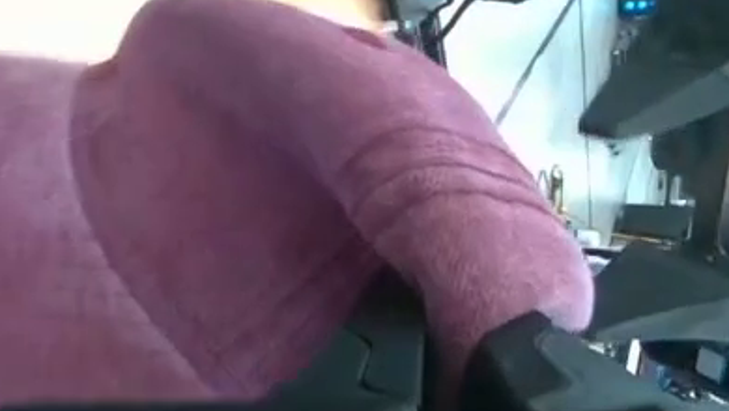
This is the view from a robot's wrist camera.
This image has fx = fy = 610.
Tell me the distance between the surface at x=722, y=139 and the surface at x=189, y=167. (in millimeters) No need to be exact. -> Approximately 181 mm.
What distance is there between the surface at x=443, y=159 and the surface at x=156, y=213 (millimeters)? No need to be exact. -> Approximately 57 mm.
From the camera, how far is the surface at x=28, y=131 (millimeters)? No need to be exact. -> Approximately 121 mm.
